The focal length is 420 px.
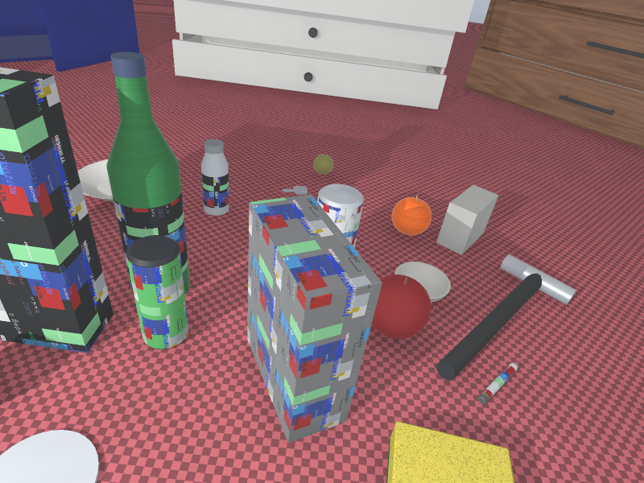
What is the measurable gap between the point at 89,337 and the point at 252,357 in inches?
7.34

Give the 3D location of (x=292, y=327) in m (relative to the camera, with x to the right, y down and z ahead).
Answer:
(-0.024, 0.071, 0.350)

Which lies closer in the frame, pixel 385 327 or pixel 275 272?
pixel 275 272

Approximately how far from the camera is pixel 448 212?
0.710 m

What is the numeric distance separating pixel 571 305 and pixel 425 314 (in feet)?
0.951

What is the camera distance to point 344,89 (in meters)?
1.325

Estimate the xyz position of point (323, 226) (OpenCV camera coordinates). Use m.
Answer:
(0.001, -0.014, 0.390)

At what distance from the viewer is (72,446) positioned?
15.62 inches

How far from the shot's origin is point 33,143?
0.351 m

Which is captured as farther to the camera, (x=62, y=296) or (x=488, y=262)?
(x=488, y=262)

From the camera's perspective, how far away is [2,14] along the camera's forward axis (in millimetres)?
1447

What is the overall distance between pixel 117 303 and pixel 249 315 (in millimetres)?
194

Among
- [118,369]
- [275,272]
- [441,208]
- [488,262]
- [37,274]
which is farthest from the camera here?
[441,208]

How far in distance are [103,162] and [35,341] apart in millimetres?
426

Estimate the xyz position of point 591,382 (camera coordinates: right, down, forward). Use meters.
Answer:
(0.340, 0.178, 0.533)

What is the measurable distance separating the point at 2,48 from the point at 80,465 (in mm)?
1507

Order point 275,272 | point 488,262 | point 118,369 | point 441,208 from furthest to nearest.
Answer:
point 441,208 > point 488,262 > point 118,369 > point 275,272

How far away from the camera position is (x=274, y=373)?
1.417 feet

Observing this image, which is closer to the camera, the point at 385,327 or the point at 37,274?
the point at 37,274

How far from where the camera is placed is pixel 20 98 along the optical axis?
0.330 meters

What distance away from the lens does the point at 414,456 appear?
0.394 meters

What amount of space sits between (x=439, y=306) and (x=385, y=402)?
0.192m

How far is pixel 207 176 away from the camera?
27.53 inches
